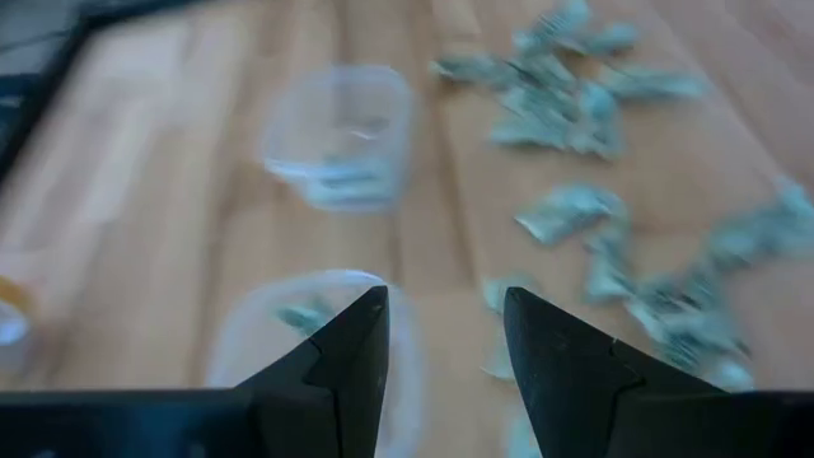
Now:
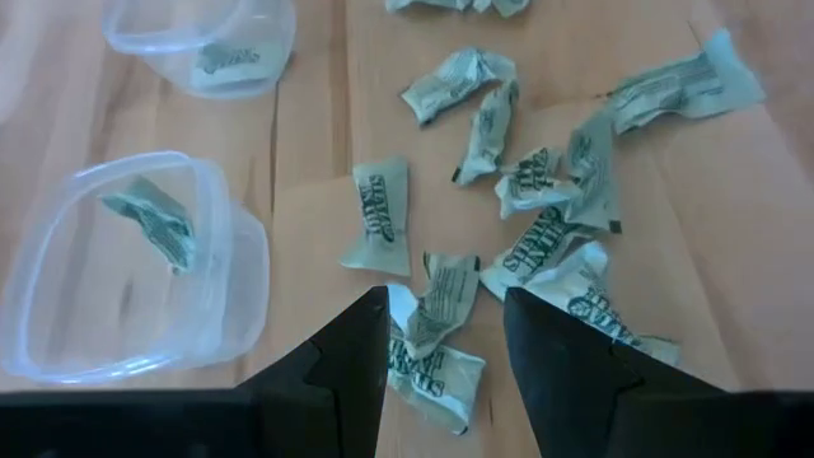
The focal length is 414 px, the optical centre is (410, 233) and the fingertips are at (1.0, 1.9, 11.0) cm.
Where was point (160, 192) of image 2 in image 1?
[326, 304]
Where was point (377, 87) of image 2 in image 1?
[489, 209]
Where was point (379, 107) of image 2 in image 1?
[495, 227]
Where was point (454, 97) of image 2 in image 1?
[570, 225]
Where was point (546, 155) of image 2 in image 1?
[665, 280]
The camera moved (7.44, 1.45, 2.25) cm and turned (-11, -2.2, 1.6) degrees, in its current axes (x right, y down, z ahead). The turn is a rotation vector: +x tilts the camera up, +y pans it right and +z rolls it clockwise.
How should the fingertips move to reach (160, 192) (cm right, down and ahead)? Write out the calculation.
Match in image 1: (326, 304)
Lens distortion: small
Without the rotation = (326, 304) rotated by (11, 2.2, -1.6) degrees = (344, 226)
Parallax in x = 344 - 160 = 184 px
Pixels from centre = 344 - 410 = -66 px
Depth = (focal length * move right - pixels from centre * move ahead) / parallax = (414 * 7.44 - (-66) * 2.25) / 184 = (3080.16 - (-148.5)) / 184 = 3228.66 / 184 = 17.5 cm
Right of the camera = (x - centre x) * depth / focal length = (160 - 410) * 17.5 / 414 = -10.6 cm
Down from the camera = (y - centre y) * depth / focal length = (192 - 233) * 17.5 / 414 = -1.7 cm
From the fingertips = (right, down, depth) - fingertips = (-10.6, -1.7, 17.5) - (1.0, 1.9, 11.0) = (-11.6, -3.6, 6.5) cm
Would the fingertips close on that exact spot? no
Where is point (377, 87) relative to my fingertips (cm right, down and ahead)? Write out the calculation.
Match in image 1: (489, 209)
Lens distortion: small
Without the rotation = (489, 209) rotated by (11, 2.2, -1.6) degrees = (507, 124)
Parallax in x = 507 - 377 = 130 px
Pixels from centre = 507 - 410 = 97 px
Depth = (focal length * move right - pixels from centre * move ahead) / parallax = (414 * 7.44 - 97 * 2.25) / 130 = (3080.16 - 218.25) / 130 = 2861.91 / 130 = 22.0 cm
Right of the camera = (x - centre x) * depth / focal length = (377 - 410) * 22.0 / 414 = -1.8 cm
Down from the camera = (y - centre y) * depth / focal length = (87 - 233) * 22.0 / 414 = -7.8 cm
From the fingertips = (right, down, depth) - fingertips = (-1.8, -7.8, 22.0) - (1.0, 1.9, 11.0) = (-2.8, -9.7, 11.0) cm
Would the fingertips close on that exact spot? no
